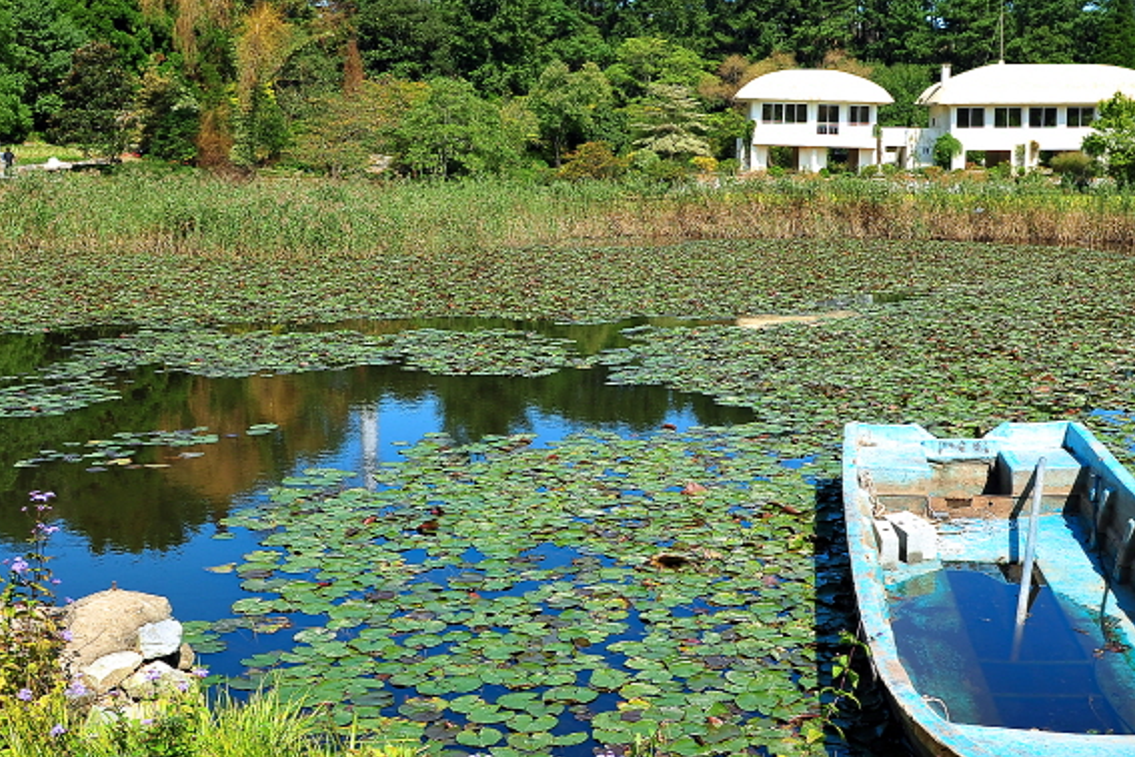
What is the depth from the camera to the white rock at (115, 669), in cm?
520.7
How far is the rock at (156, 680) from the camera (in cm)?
514.5
